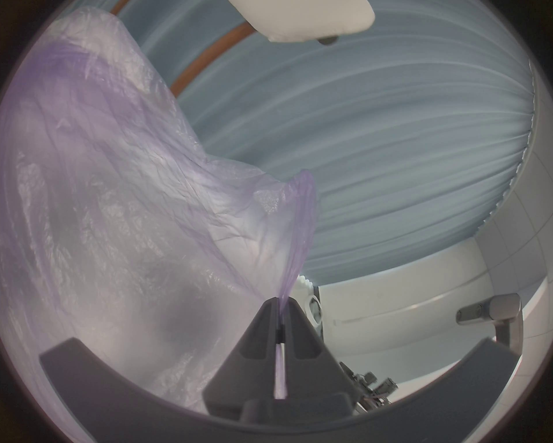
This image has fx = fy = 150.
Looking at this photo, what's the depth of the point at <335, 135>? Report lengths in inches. 18 inches
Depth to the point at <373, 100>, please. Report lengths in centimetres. 37 centimetres
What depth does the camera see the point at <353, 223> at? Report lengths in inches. 36 inches
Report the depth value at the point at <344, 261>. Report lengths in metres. 1.41 metres
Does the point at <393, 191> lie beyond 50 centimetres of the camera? yes
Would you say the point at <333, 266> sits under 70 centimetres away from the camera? no
